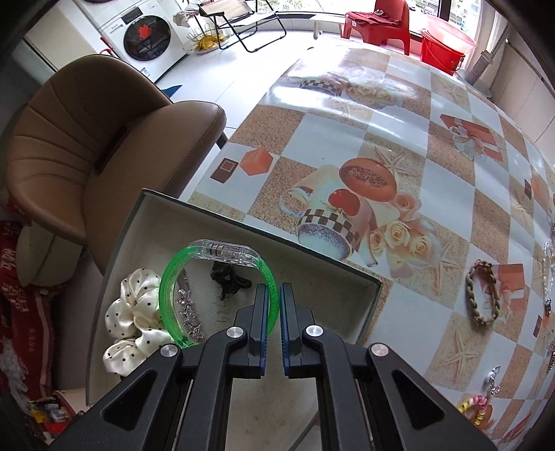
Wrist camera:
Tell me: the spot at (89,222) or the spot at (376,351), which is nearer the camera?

the spot at (376,351)

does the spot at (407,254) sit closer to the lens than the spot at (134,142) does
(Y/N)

Y

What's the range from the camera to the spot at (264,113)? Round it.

21 centimeters

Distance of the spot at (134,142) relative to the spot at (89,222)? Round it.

25 centimeters

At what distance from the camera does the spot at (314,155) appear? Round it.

18 centimeters

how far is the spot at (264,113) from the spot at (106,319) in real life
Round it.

27 centimeters

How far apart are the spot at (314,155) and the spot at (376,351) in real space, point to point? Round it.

17 centimeters

